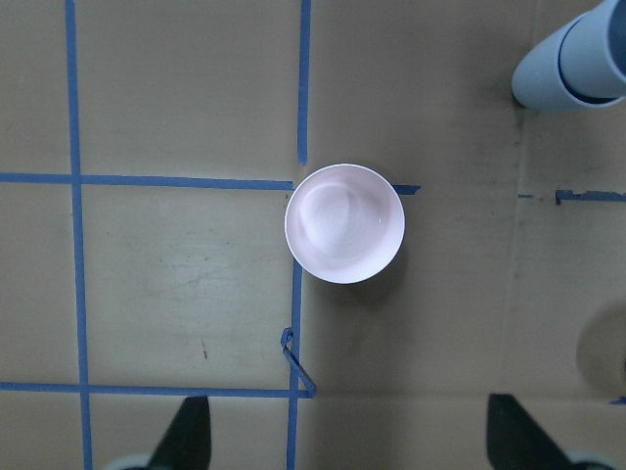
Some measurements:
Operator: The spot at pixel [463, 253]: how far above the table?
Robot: About 0.0 centimeters.
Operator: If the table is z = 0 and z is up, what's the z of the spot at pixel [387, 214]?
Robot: About 2.6 centimeters.
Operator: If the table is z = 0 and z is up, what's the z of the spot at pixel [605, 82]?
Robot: About 14.6 centimeters.
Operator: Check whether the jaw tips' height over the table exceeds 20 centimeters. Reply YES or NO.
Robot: YES.
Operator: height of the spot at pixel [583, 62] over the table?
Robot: About 13.2 centimeters.
